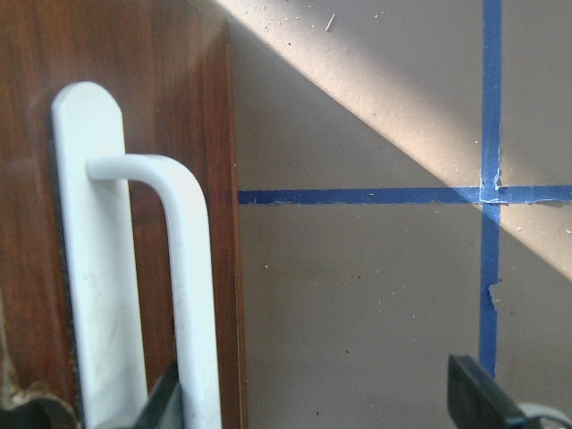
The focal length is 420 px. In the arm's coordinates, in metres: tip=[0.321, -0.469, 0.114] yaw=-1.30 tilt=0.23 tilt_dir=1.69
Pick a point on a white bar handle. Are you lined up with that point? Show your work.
White bar handle: at (96, 169)
Going straight down, the gripper lands at: (348, 291)
Offset right in the image ≈ -0.056 m
Offset up in the image ≈ 0.076 m
Image right, in the arm's axes = (cos(yaw), sin(yaw)) = (cos(-1.30), sin(-1.30)) = (0.267, -0.964)
Image up, in the arm's axes = (-sin(yaw), cos(yaw)) = (0.964, 0.267)
Move = offset right × image right + offset up × image up = -0.056 × (0.267, -0.964) + 0.076 × (0.964, 0.267) = (0.058, 0.074) m
Target = tip + move = (0.321, -0.469) + (0.058, 0.074) = (0.379, -0.395) m
Distance to move = √(0.058² + 0.074²) = 0.094 m
Lined up (within 0.02 m)? 0.094 ≥ 0.02, so no
